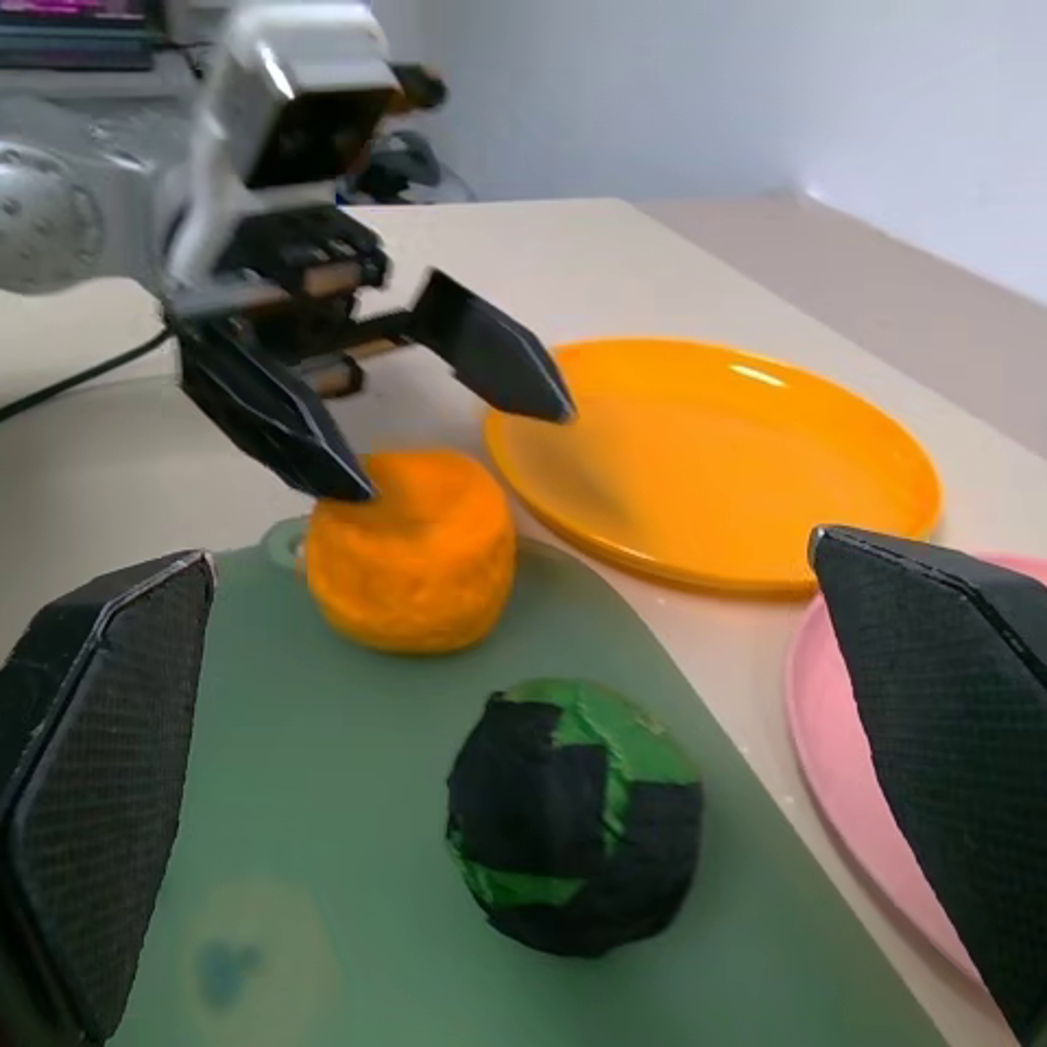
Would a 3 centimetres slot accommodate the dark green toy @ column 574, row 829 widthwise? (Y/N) N
